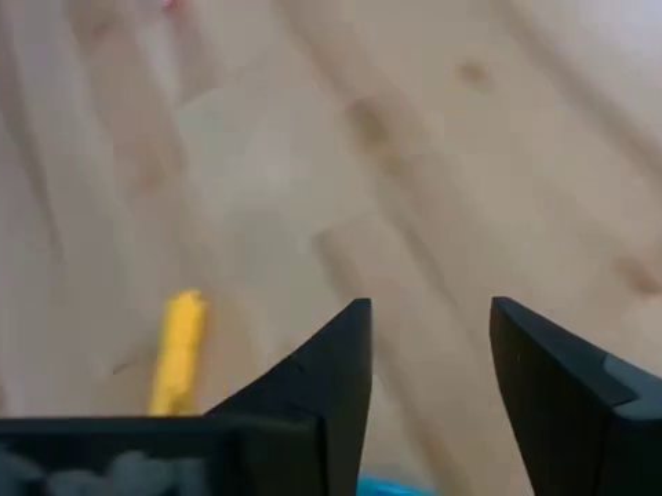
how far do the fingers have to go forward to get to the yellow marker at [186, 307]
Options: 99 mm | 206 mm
99 mm
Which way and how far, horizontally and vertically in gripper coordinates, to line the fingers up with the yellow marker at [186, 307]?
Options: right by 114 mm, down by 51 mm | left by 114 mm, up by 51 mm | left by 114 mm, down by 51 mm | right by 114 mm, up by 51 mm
left by 114 mm, down by 51 mm
